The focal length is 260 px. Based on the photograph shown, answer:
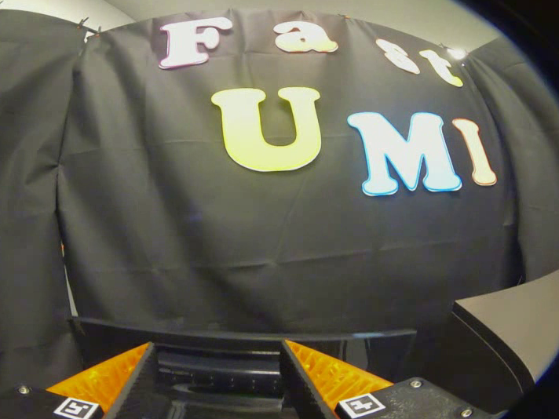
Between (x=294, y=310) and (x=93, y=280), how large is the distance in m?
0.558

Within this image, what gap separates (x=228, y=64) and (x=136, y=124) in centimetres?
38.3

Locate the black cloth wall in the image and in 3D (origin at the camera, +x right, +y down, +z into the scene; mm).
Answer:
(152, 206), at (-324, -15, 608)

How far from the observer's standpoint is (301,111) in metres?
0.741

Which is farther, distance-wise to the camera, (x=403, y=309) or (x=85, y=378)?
(x=403, y=309)

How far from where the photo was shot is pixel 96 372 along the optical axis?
2.93 inches

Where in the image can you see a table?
(521, 324)

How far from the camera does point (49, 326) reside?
1.211ft

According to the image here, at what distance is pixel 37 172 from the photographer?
441 mm

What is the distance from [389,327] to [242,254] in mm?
554

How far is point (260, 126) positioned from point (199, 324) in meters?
0.667

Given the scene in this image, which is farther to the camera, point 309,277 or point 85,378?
point 309,277

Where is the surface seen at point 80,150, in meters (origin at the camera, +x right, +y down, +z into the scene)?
(-0.529, -0.214, 0.539)

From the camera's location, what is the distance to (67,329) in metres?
0.419

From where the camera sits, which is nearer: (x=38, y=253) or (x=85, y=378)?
(x=85, y=378)

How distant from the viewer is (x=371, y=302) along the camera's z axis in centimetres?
70.5

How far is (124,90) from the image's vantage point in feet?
2.028

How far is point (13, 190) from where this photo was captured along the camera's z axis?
0.371 m

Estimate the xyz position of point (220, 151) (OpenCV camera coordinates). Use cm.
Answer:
(-15.7, -18.9, 68.6)
